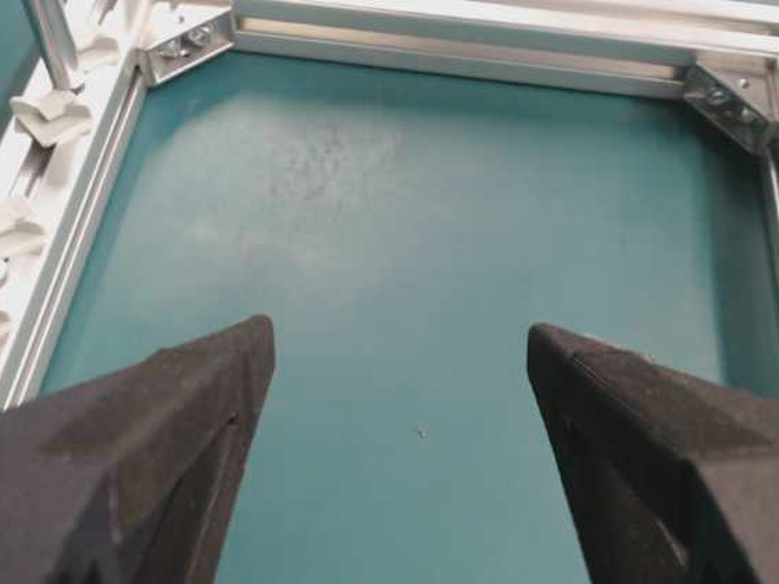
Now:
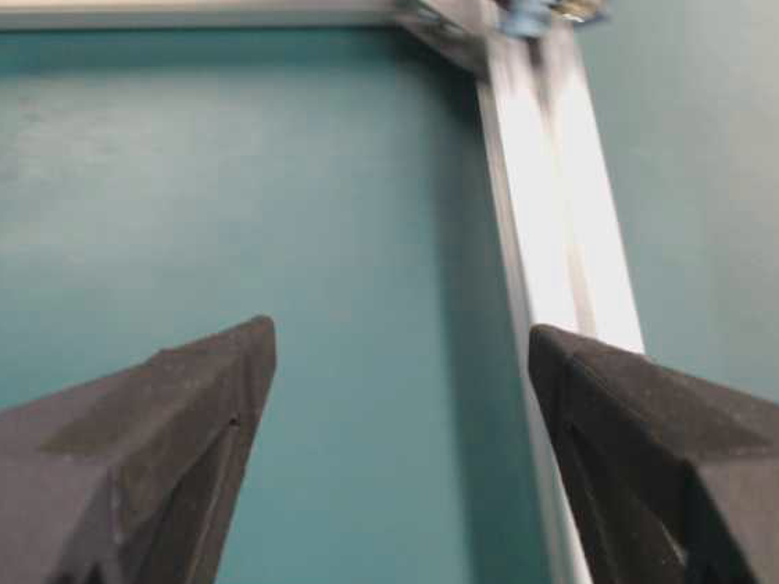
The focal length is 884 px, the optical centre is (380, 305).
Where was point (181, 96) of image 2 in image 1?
[472, 142]
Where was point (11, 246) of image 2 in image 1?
[313, 259]
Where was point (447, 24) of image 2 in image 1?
[741, 106]
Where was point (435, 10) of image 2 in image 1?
[731, 91]
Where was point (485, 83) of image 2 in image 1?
[775, 168]
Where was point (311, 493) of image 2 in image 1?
hidden
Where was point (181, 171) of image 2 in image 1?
[471, 212]
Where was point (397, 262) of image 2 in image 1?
[677, 329]
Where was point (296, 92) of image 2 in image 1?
[581, 152]
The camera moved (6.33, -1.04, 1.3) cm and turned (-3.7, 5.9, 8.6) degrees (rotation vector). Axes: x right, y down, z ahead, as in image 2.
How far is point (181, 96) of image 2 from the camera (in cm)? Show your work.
Same point in image 1: (472, 142)
Lens distortion: small
With the camera's turn undone = (472, 142) rotated by (3.7, -5.9, -8.6) degrees = (352, 78)
Shift in x = 352 - 181 = 171 px
Pixels from centre = 352 - 380 = -28 px
Depth = (focal length · move right - pixels from centre · move ahead) / shift = (884 · 6.33 - (-28) · 1.3) / 171 = (5595.72 - (-36.4)) / 171 = 5632.12 / 171 = 32.9 cm
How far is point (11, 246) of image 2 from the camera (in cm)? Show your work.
Same point in image 1: (313, 259)
Lens distortion: small
With the camera's turn undone = (313, 259) rotated by (3.7, -5.9, -8.6) degrees = (210, 218)
Shift in x = 210 - 11 = 199 px
Pixels from centre = 210 - 380 = -170 px
Depth = (focal length · move right - pixels from centre · move ahead) / shift = (884 · 6.33 - (-170) · 1.3) / 199 = (5595.72 - (-221)) / 199 = 5816.72 / 199 = 29.2 cm
